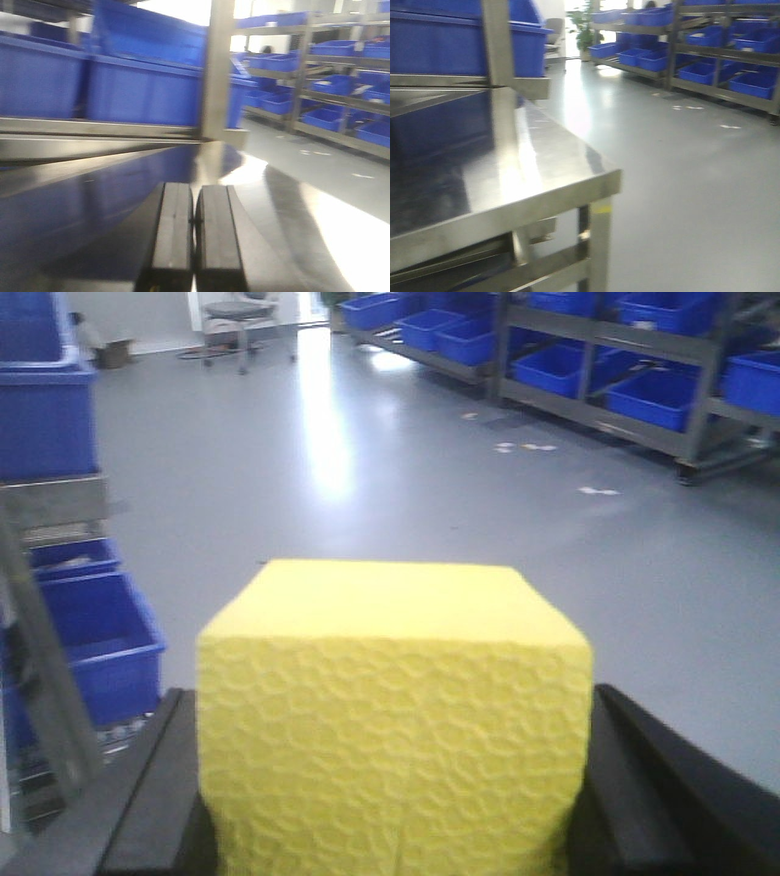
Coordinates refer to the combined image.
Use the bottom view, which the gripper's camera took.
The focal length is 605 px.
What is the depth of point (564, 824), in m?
0.086
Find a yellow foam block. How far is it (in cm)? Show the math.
Location: (390, 658)
Edges: (198, 717), (589, 717)
Apparent span = 589 − 198 = 391 px
Actual span ≈ 5.2 cm
Depth = focal length × actual span ÷ apparent span = 605 × 5.2 ÷ 391 = 8.0 cm
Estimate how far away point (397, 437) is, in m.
3.161
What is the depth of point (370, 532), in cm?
232.0
